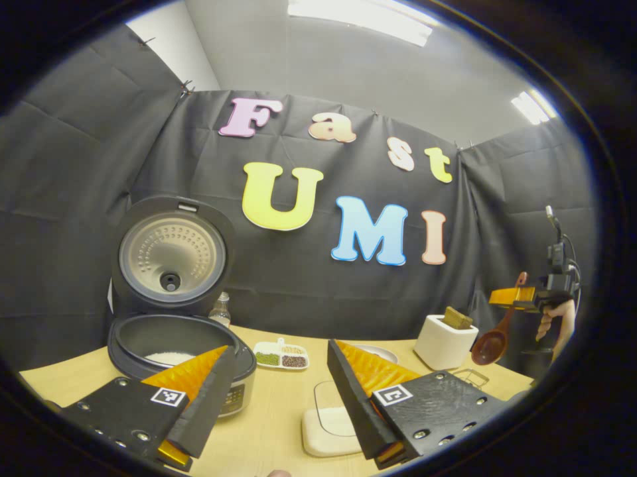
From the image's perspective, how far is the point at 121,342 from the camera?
6.25 inches

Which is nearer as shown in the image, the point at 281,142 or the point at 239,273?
the point at 239,273

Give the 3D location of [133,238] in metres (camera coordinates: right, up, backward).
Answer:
(-0.321, 0.002, -0.267)

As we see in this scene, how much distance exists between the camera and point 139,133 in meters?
0.623

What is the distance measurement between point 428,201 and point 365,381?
1.184 meters

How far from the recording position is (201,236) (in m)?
0.370

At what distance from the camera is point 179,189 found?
769 millimetres

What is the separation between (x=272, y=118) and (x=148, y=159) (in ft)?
2.312

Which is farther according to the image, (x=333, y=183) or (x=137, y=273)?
(x=333, y=183)

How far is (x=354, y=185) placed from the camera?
0.982 m

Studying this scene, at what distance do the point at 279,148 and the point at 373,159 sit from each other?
0.486 m

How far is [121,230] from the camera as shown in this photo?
0.792ft

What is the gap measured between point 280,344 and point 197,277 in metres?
0.404

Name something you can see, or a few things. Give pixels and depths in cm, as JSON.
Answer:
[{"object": "small divided dish", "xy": [281, 356], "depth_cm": 52.2}]

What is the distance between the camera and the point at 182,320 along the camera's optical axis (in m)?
0.333

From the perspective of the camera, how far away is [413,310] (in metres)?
0.979

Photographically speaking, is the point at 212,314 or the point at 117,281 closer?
the point at 117,281

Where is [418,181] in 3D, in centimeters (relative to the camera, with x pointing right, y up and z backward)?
(57.3, 35.6, -106.2)
